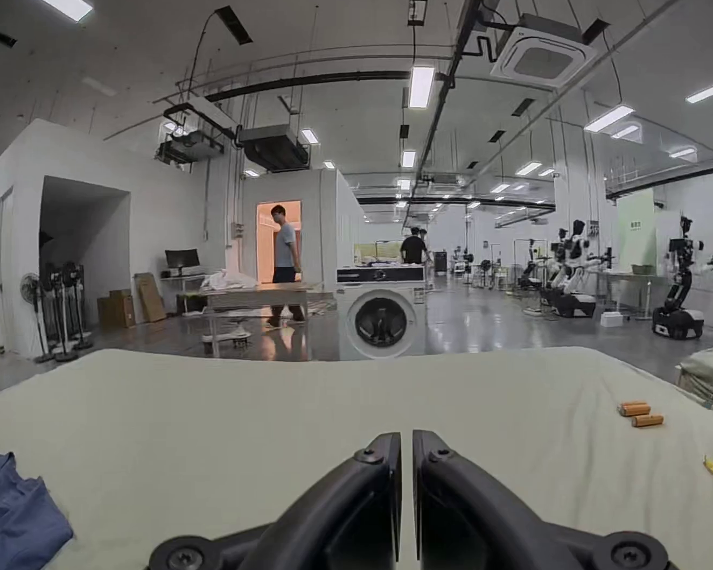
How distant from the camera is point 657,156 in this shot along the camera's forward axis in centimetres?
573.5

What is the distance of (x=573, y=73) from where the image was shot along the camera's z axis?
250.4 centimetres

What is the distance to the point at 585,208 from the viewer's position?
5481mm

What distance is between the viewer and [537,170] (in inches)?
275.00

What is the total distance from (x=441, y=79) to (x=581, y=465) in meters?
4.960

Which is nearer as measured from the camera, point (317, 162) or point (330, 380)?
point (330, 380)

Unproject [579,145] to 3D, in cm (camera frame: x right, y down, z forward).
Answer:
(507.1, -346.3, 541.2)

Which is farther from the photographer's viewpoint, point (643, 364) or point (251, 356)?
point (251, 356)

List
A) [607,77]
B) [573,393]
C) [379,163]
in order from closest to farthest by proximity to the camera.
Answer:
[573,393] → [607,77] → [379,163]

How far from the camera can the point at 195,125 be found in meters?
5.529

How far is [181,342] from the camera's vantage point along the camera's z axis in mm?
3603

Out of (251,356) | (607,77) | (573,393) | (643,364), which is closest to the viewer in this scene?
(573,393)

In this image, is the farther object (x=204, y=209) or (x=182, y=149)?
(x=204, y=209)

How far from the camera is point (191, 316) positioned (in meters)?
5.487

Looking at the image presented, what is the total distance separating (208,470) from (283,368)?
0.512 meters

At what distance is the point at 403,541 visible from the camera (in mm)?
266

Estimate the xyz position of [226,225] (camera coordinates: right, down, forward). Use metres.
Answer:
(-2.949, -1.346, 6.540)

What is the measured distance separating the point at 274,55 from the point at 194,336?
515.7cm

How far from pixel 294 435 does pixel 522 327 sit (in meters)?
3.925

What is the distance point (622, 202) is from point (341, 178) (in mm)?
6144

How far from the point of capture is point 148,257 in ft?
16.734

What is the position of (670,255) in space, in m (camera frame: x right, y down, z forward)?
(4.002, -0.468, 2.500)

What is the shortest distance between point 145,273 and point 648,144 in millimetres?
13171
